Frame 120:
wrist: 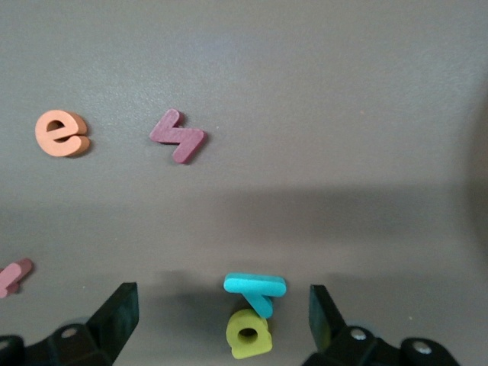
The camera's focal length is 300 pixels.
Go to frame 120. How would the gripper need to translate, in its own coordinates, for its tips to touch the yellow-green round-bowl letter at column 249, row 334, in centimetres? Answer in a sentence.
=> The gripper-frame move from the fingertips to the yellow-green round-bowl letter at column 249, row 334 is 1.3 cm right, 3.2 cm down and 0.9 cm forward.
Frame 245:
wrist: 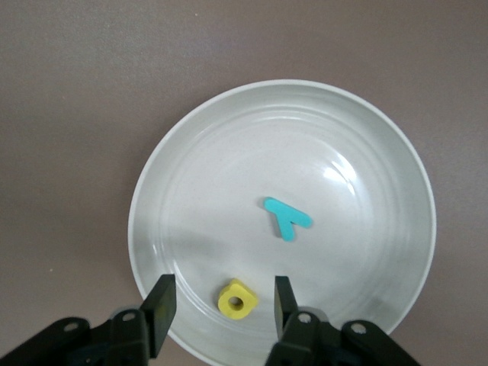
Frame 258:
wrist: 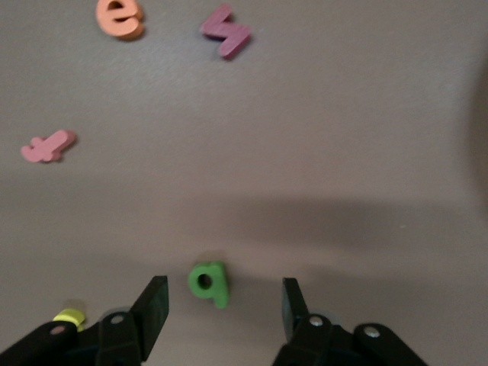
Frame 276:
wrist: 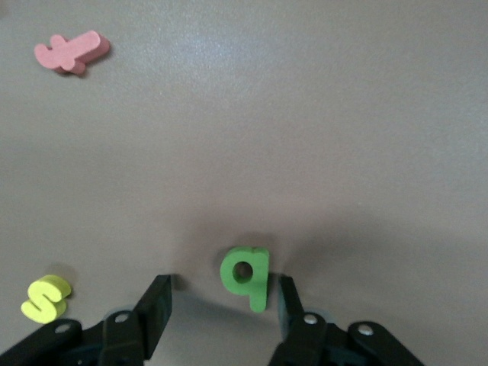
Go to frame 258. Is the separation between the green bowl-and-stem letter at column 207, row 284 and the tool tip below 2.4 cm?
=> no
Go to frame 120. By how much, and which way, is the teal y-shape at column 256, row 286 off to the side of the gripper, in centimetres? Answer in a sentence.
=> For the fingers to line up with the teal y-shape at column 256, row 286, the hand should shift 1.6 cm right.
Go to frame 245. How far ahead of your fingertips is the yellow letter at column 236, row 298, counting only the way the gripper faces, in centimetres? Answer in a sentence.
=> The axial distance from the jaws to the yellow letter at column 236, row 298 is 4.7 cm.
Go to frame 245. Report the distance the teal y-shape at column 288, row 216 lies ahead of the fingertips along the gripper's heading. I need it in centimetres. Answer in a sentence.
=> Moving straight along its axis, the tool tip reaches the level of the teal y-shape at column 288, row 216 after 4.3 cm.
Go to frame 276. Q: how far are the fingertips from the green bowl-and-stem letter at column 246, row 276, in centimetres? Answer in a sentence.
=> The distance from the fingertips to the green bowl-and-stem letter at column 246, row 276 is 1.7 cm.
